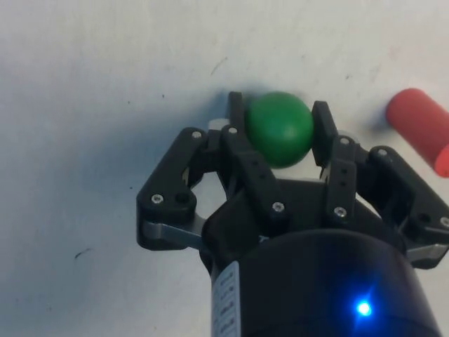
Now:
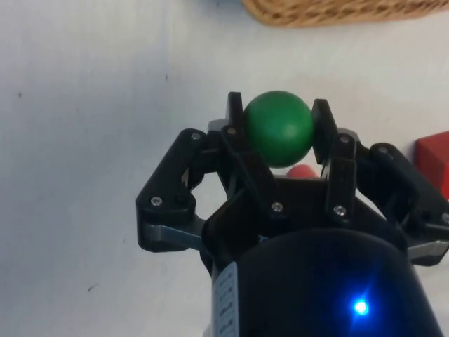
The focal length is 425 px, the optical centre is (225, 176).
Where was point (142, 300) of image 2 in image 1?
[151, 276]
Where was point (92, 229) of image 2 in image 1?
[83, 165]
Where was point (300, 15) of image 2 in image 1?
out of view
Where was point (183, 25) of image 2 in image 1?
out of view
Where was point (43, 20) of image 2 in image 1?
out of view
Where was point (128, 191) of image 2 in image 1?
[142, 107]
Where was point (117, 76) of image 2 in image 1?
out of view
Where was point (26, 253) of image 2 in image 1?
out of view
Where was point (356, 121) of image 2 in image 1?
out of view
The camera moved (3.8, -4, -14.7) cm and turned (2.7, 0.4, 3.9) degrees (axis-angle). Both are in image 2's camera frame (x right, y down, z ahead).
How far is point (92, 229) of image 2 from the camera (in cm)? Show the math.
Same point in image 1: (83, 165)
Lens distortion: small
Corrected for the turn = (83, 165) rotated by (-2.7, -0.4, -3.9) degrees = (80, 195)
Disparity in y = 195 - 229 = -34 px
Pixels from centre = 195 - 176 = 19 px
Depth = (focal length * move down - pixels from centre * move ahead) / disparity = (425 * (-4) - 19 * (-14.7)) / (-34) = (-1700 - (-279.3)) / (-34) = -1420.7 / (-34) = 41.8 cm
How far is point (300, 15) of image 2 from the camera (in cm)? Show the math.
Same point in image 1: out of view, so can't triangulate
Depth by eye ≈ 31.5 cm
